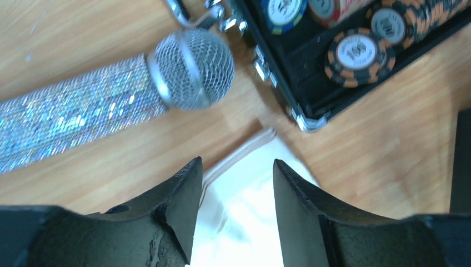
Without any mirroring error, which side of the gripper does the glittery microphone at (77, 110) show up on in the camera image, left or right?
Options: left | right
left
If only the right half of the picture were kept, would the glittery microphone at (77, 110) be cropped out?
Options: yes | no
yes
